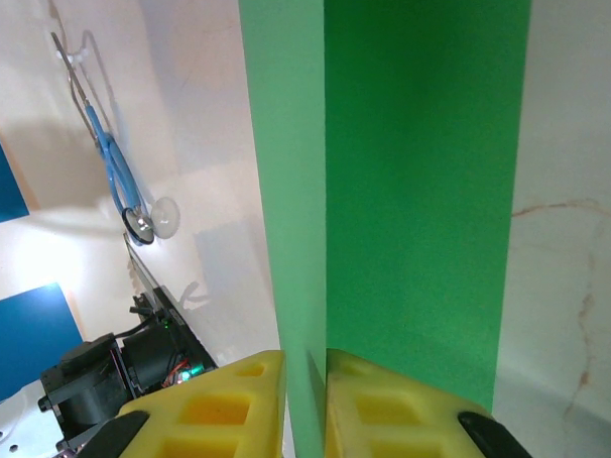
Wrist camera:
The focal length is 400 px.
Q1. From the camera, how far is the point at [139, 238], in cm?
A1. 40.3 cm

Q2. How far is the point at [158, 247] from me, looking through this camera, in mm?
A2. 451 mm

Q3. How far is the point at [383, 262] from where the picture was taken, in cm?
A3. 10.2 cm

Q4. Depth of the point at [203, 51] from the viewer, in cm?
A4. 17.6 cm

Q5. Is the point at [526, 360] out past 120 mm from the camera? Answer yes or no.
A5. no

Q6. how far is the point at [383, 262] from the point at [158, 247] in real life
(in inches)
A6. 15.6 in

